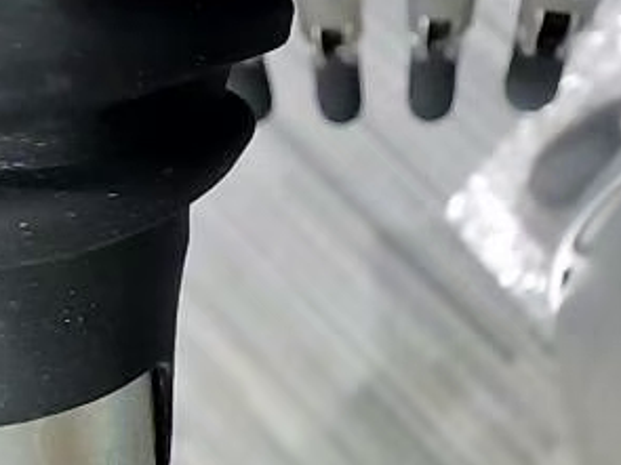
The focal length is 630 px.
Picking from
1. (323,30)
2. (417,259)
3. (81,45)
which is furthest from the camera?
(417,259)

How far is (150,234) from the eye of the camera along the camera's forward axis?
2.50 inches

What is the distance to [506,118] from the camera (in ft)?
1.784

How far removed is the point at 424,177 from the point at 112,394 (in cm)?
52.1

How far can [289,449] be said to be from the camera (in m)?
0.679

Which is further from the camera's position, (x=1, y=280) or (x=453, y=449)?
(x=453, y=449)

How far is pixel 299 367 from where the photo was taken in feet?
2.148

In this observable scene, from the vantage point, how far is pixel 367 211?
59.8cm

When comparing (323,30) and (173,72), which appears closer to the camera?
(173,72)

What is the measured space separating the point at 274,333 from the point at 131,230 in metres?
0.607

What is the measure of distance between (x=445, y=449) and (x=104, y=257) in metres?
0.608

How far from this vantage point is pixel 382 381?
24.61 inches

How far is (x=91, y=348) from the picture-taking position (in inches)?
2.62

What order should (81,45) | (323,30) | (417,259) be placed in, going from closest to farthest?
(81,45) → (323,30) → (417,259)

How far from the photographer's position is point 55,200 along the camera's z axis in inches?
2.17

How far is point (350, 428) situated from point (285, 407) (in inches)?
2.82

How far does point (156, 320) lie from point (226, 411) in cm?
65.7

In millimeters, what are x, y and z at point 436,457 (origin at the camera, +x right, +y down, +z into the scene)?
(122, 215, 619)

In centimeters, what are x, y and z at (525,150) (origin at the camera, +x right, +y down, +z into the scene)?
(18.6, -7.1, 53.6)

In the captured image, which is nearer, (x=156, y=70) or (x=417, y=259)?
(x=156, y=70)

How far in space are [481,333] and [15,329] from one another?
0.555 m

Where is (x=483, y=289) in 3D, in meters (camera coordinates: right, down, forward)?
(0.157, 0.051, 0.572)

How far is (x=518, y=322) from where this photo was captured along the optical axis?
56.5 centimetres
